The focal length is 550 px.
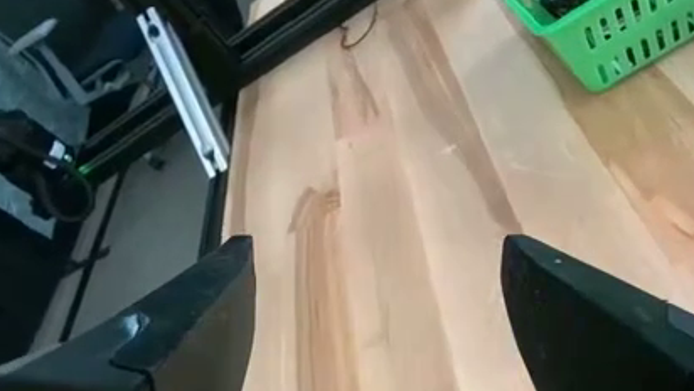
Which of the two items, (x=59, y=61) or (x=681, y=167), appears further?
(x=59, y=61)

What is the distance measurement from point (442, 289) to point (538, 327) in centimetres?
15.8

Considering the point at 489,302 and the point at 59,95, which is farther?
the point at 59,95

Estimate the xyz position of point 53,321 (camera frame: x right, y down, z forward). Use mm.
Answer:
(-1210, 516, 2260)

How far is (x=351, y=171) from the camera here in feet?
1.110

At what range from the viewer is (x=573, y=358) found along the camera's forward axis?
84 mm

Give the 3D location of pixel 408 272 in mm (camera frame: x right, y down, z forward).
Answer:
(29, 36, 266)

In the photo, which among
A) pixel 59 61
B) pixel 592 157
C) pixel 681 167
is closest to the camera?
pixel 681 167

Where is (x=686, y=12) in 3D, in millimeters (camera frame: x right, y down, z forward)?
(147, -79, 234)

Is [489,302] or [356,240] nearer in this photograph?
[489,302]

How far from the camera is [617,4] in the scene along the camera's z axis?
223 mm

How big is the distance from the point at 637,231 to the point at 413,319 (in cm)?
9.9

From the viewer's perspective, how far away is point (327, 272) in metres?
0.298

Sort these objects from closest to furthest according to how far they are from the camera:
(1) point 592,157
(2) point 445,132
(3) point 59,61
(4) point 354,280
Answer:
(1) point 592,157 < (4) point 354,280 < (2) point 445,132 < (3) point 59,61

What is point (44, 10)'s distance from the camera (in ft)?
7.879

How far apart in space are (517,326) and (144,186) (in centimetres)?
261.7

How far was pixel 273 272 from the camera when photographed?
32.4 cm

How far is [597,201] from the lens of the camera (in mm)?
231

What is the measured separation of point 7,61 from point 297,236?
265.3cm

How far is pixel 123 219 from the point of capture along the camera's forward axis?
244.6 cm

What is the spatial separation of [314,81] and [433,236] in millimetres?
212

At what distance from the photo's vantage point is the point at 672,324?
0.234 ft

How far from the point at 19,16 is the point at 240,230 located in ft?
8.183
